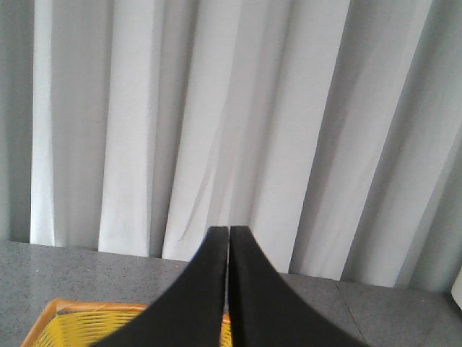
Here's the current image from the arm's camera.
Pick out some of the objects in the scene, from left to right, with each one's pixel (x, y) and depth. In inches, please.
yellow plastic crate: [63, 322]; 19.8 in
white curtain: [330, 130]; 27.5 in

